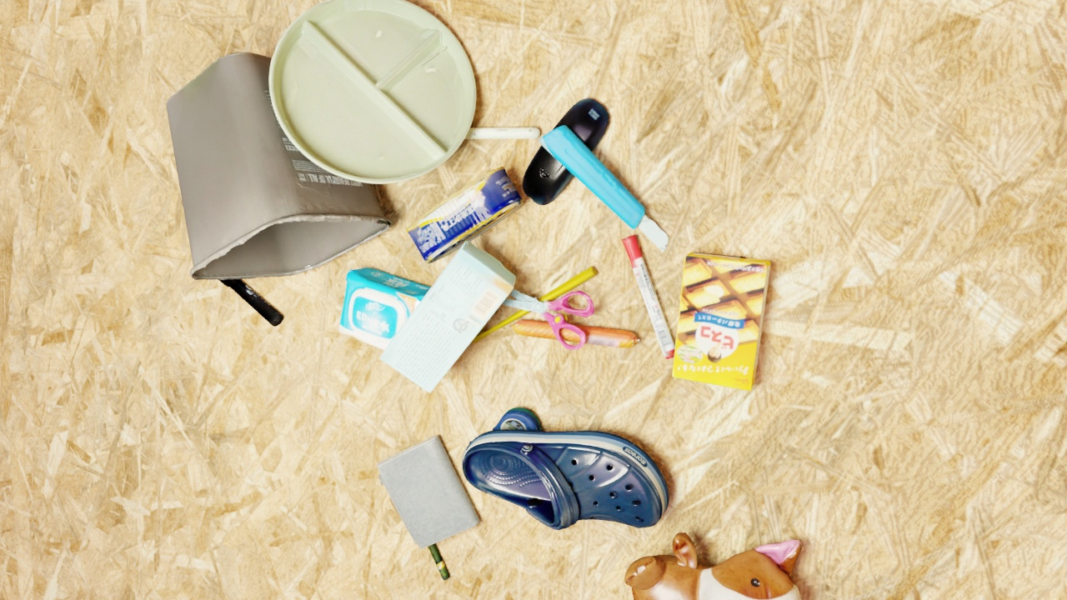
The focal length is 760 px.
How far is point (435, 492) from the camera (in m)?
1.01
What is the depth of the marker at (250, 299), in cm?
110.2
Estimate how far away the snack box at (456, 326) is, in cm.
90.5
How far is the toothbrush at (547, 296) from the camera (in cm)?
92.4
